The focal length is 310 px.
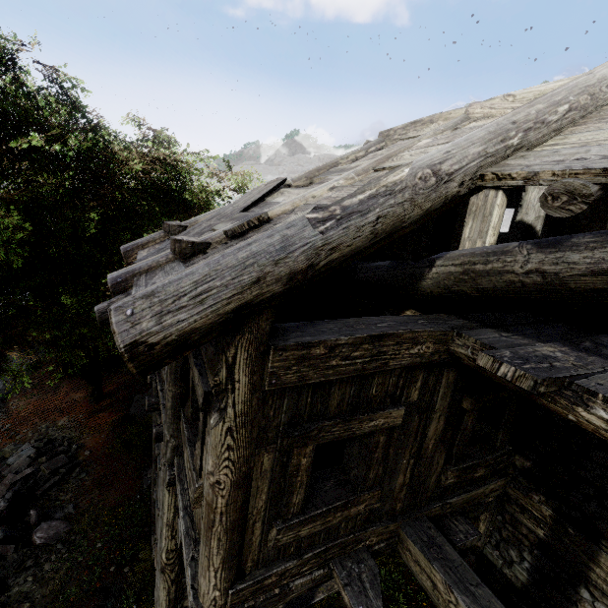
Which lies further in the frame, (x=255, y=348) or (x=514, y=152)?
(x=514, y=152)

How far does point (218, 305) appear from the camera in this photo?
2.08 m

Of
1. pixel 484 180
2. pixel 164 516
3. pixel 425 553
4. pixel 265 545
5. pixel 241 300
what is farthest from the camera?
pixel 164 516

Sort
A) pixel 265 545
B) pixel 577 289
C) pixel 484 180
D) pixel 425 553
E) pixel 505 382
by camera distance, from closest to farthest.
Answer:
pixel 577 289 → pixel 484 180 → pixel 505 382 → pixel 265 545 → pixel 425 553

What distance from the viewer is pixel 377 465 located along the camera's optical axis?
3.58m

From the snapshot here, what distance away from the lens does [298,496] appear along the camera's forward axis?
319cm

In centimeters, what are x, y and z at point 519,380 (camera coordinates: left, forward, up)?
(-165, 243, -58)

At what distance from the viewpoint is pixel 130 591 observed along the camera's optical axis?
23.2 feet

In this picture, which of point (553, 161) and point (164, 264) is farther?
point (164, 264)

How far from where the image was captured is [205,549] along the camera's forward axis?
3.02 meters

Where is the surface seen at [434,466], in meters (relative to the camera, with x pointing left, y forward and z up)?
(-1.67, 4.07, -2.08)

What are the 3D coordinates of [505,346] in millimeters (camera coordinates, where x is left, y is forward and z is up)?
(-1910, 3009, -404)

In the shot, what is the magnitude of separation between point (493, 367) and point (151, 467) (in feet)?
38.8

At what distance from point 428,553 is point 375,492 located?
1.01m

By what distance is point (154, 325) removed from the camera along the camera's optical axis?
77.6 inches

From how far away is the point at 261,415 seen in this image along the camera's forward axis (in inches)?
106

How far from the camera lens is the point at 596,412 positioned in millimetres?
2320

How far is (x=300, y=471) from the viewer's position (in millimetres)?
3072

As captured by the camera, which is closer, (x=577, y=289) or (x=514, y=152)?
(x=577, y=289)

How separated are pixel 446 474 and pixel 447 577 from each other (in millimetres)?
1051

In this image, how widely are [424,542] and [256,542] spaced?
7.04ft

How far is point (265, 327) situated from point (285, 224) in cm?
78

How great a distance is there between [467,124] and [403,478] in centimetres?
547
